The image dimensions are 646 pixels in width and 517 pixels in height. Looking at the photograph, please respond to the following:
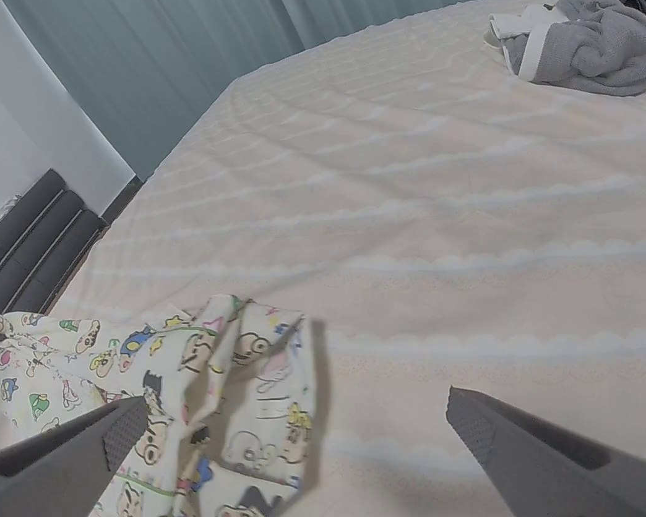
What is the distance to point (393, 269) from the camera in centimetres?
28.4

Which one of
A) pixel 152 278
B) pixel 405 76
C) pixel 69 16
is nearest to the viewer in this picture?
pixel 152 278

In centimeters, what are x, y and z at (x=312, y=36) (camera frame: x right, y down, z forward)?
(-3.0, -98.9, 124.3)

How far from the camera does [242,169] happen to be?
541 millimetres

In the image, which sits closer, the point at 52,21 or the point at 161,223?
the point at 161,223

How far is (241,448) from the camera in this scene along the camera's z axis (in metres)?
0.213

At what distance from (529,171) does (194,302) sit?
0.393 metres

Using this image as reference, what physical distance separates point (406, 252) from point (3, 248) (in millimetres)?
2086

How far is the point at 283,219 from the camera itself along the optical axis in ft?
1.303

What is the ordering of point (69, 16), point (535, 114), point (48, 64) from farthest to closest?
1. point (48, 64)
2. point (69, 16)
3. point (535, 114)

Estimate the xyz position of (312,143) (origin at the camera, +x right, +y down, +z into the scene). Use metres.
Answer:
(-0.015, -0.186, 0.500)

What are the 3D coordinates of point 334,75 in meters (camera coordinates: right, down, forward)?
(0.035, -0.447, 0.715)

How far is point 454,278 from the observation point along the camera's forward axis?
254 mm

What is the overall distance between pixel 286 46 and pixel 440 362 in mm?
1557

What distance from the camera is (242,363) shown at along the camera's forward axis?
261 mm

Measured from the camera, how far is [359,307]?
273mm

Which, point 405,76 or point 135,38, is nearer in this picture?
point 405,76

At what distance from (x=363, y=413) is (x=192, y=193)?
0.513 meters

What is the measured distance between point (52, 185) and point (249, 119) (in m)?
1.740

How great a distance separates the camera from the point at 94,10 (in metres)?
1.206

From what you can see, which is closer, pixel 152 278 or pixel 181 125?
pixel 152 278

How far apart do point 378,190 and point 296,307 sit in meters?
0.166

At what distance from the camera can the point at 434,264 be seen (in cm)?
27.1
